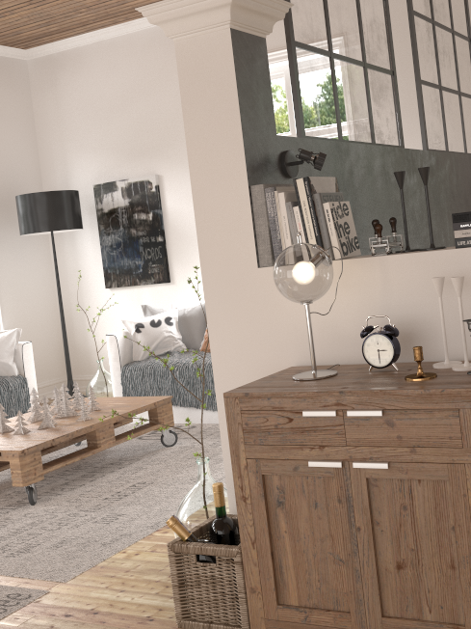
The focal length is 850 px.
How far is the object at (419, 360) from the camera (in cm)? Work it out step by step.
Edge pixels: (420, 345), (420, 381)
Physical span ≈ 9.7 cm
Span in the image = 381 − 345 = 36 px
Distance from the camera = focal length × physical span ÷ span in the image = 850 × 9.7 ÷ 36 = 229.0 cm
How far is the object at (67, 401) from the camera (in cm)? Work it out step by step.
Edge pixels: (61, 384), (61, 418)
Physical span ≈ 19.3 cm
Span in the image = 418 − 384 = 34 px
Distance from the camera = focal length × physical span ÷ span in the image = 850 × 19.3 ÷ 34 = 482.5 cm
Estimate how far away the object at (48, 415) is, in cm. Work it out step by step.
Edge pixels: (45, 398), (42, 429)
Physical span ≈ 17.1 cm
Span in the image = √((45 − 42)² + (429 − 398)²) = 31 px
Distance from the camera = focal length × physical span ÷ span in the image = 850 × 17.1 ÷ 31 = 468.9 cm
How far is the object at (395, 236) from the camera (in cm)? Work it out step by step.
Edge pixels: (394, 216), (397, 251)
Physical span ≈ 11.2 cm
Span in the image = √((397 − 394)² + (251 − 216)²) = 35 px
Distance from the camera = focal length × physical span ÷ span in the image = 850 × 11.2 ÷ 35 = 272.0 cm
